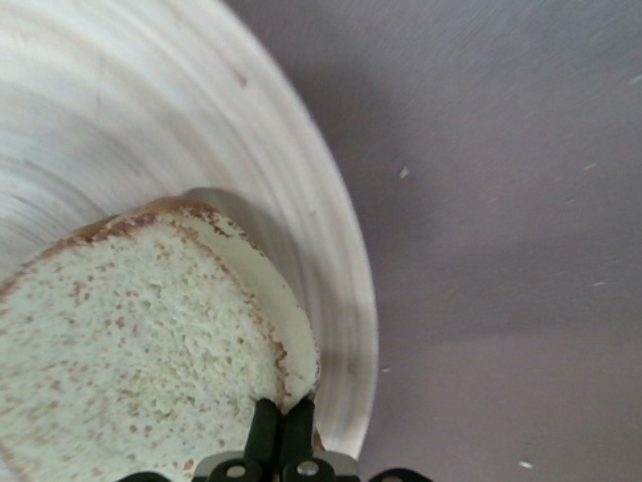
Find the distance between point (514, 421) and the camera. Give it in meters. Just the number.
0.237

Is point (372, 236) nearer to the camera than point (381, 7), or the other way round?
point (381, 7)

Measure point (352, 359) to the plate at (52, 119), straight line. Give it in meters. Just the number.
0.146

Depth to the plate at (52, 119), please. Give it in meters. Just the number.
0.189

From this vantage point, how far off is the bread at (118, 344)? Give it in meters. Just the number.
0.168

